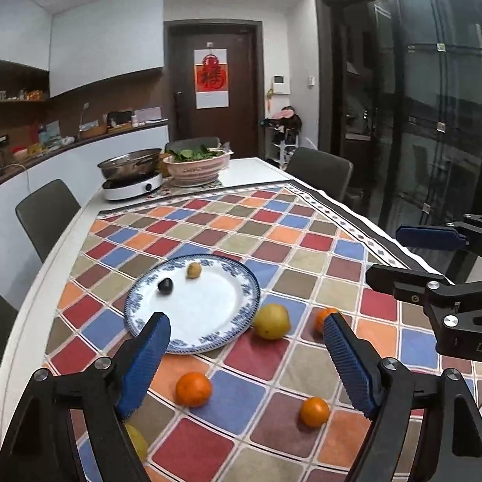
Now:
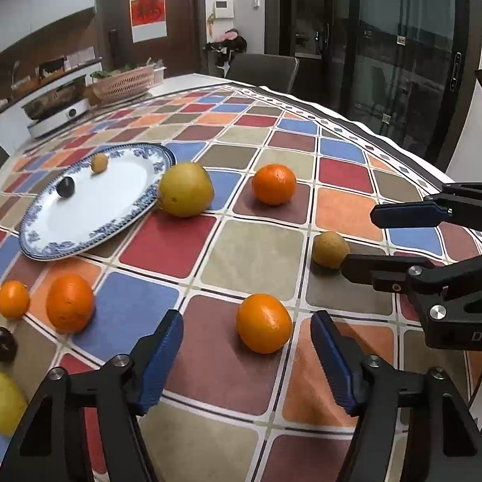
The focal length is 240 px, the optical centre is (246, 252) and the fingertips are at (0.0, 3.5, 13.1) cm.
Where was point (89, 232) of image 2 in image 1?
[198, 338]
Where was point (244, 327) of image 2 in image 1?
[305, 414]
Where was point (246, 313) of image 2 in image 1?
[306, 405]
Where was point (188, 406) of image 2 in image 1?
[264, 451]
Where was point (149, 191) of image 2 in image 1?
[242, 312]
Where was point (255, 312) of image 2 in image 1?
[311, 405]
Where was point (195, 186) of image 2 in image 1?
[281, 324]
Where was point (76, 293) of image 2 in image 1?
[204, 386]
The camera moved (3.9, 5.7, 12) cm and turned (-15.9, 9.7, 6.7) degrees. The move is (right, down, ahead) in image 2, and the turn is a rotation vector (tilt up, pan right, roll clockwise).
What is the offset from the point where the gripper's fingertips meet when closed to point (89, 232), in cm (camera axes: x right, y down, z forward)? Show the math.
Same point in image 1: (198, 338)
Lens distortion: too large to triangulate
Depth ≈ 19.0 cm
Right of the camera ≈ -14.8 cm
Down from the camera ≈ -1.9 cm
Offset = (right, down, depth) - fingertips = (-14.8, -1.9, 19.0) - (0.0, 3.5, 13.1) = (-14.8, -5.4, 5.9) cm
Between the fingers? no
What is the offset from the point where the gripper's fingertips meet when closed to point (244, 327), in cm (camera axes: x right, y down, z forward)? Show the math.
Same point in image 1: (305, 414)
Lens distortion: too large to triangulate
Depth ≈ 12.3 cm
Right of the camera = (x - centre x) * depth / focal length = (244 - 246) * 12.3 / 240 = -0.1 cm
Down from the camera = (y - centre y) * depth / focal length = (327 - 252) * 12.3 / 240 = 3.8 cm
Offset = (right, down, depth) - fingertips = (-0.1, 3.8, 12.3) - (0.0, 3.5, 13.1) = (-0.1, 0.3, -0.8) cm
Between the fingers? yes
